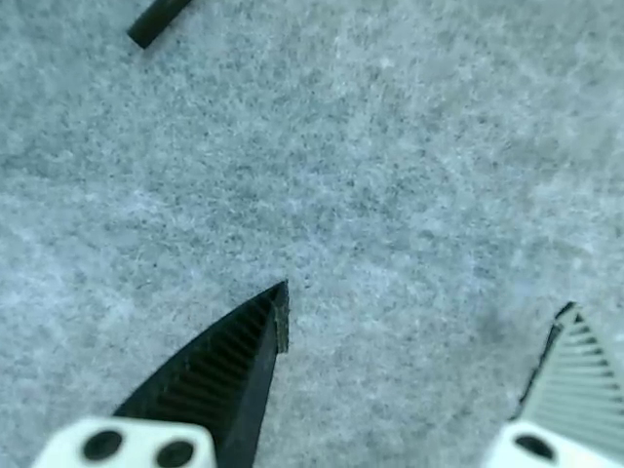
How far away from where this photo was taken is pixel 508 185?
0.362ft

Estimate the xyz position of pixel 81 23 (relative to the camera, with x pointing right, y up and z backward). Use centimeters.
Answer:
(-5.3, 4.8, -10.1)

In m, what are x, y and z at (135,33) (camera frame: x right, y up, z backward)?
(-0.039, 0.044, -0.097)

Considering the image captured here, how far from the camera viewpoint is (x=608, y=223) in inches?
4.44

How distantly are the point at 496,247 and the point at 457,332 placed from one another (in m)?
0.026

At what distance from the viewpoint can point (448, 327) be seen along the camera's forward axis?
0.396ft

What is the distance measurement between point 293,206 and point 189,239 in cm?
2.9

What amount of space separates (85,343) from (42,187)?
44mm

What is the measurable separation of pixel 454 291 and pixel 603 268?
39 mm

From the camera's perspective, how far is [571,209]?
0.367 feet

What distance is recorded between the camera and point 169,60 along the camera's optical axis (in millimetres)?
103

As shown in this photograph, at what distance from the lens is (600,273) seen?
0.382 feet

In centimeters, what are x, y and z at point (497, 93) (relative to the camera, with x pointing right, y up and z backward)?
(4.4, 3.3, -10.4)

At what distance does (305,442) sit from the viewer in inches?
5.23

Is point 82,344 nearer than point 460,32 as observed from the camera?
No

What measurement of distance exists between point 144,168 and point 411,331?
0.270ft

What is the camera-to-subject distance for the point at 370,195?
0.366ft

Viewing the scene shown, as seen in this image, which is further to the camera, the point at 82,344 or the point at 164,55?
the point at 82,344

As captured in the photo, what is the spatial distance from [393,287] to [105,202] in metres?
0.078

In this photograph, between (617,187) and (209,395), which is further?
(617,187)

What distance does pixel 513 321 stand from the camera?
0.394 ft
